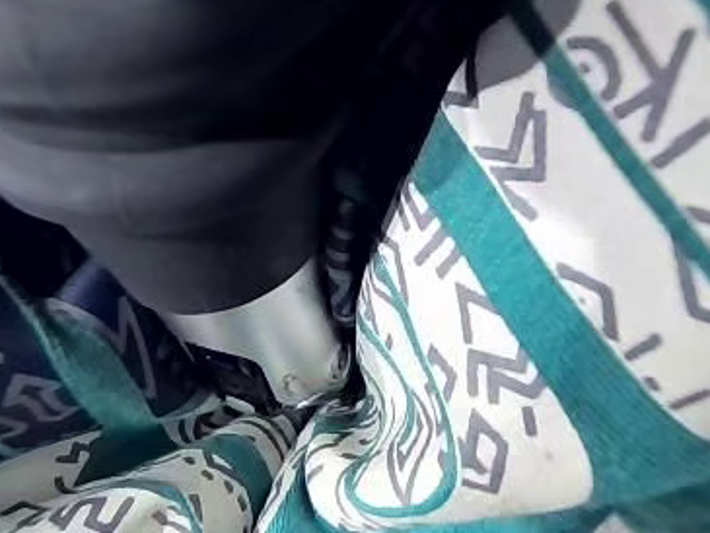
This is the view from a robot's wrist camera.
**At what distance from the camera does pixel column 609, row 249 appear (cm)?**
About 4.6 cm from the camera.

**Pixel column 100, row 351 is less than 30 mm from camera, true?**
no

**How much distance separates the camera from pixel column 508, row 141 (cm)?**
Approximately 4.9 cm.

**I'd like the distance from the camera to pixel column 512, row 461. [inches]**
Estimated at 2.3 in.

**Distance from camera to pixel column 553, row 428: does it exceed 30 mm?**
yes

